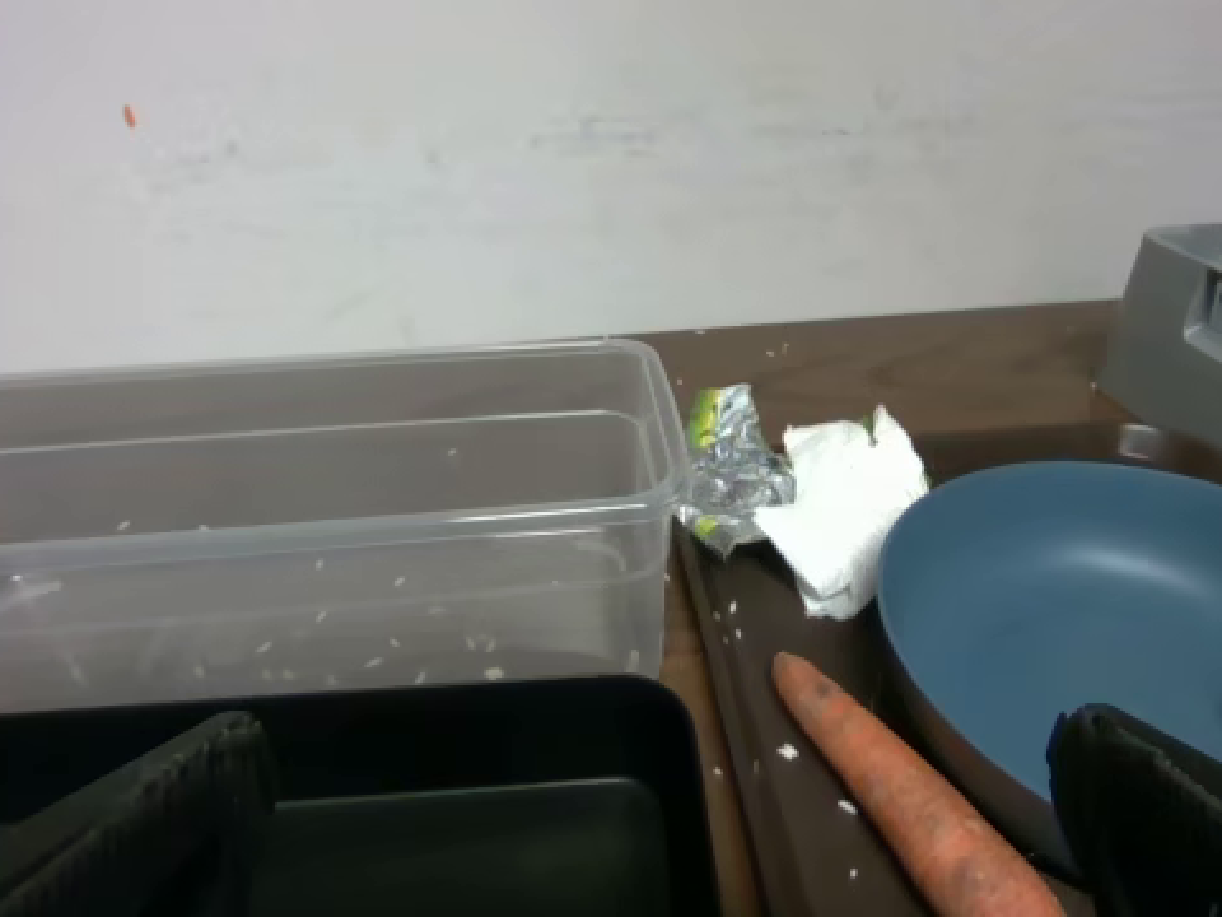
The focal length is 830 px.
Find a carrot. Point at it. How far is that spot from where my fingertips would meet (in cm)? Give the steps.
Where the fingertips would meet: pixel (657, 752), depth ≈ 9.5 cm
Carrot: pixel (973, 877), depth ≈ 22.3 cm
Ahead = object depth − fingertip depth = 22.3 − 9.5 = 12.8 cm
Right of the fingertips ≈ 8.5 cm
Down from the fingertips ≈ 8.0 cm
Total distance = √(ahead² + right² + down²) = √(12.8² + 8.5² + 8.0²) = 17.3 cm
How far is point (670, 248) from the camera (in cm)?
59.5
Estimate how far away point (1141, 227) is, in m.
0.648
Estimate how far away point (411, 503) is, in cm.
38.3
